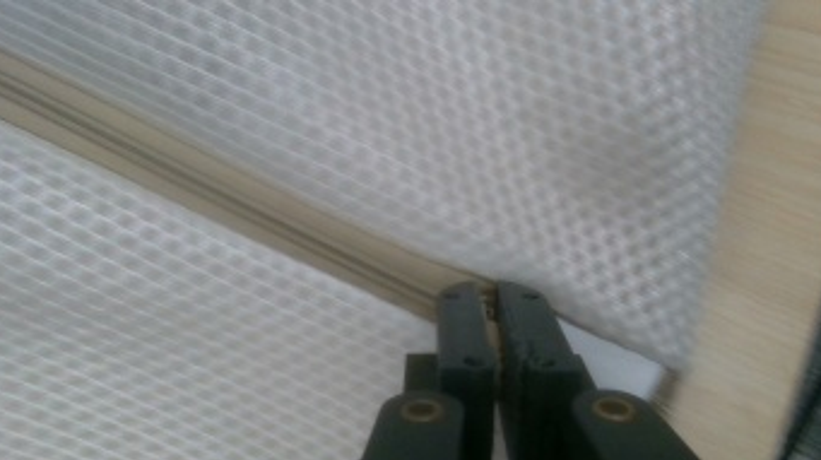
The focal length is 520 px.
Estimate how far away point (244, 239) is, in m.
0.110
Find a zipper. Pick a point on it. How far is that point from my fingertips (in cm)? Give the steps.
Where the fingertips would meet: pixel (478, 329), depth ≈ 11.2 cm
Zipper: pixel (203, 181), depth ≈ 11.2 cm
Forward = object depth - fingertip depth = 11.2 - 11.2 = 0.0 cm
Right of the fingertips ≈ -5.9 cm
Down from the fingertips ≈ -3.2 cm
Straight-line distance = √(forward² + right² + down²) = √(0.0² + (-5.9)² + (-3.2)²) = 6.7 cm
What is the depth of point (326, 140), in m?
0.107
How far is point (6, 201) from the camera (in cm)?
10.6
